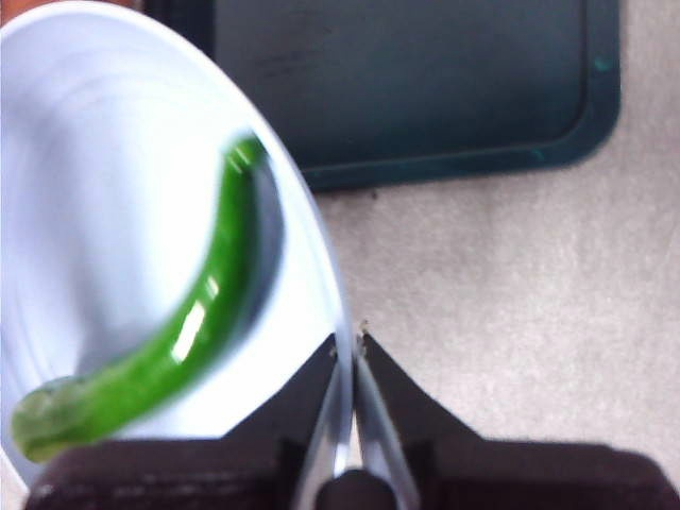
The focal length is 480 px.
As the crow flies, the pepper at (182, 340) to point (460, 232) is 5 in.
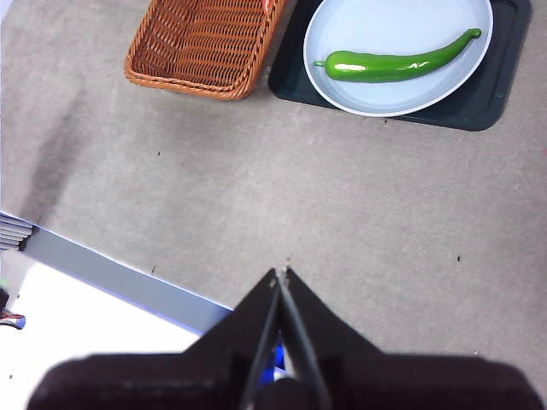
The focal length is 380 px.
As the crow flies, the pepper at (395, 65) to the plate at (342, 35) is 4 in.
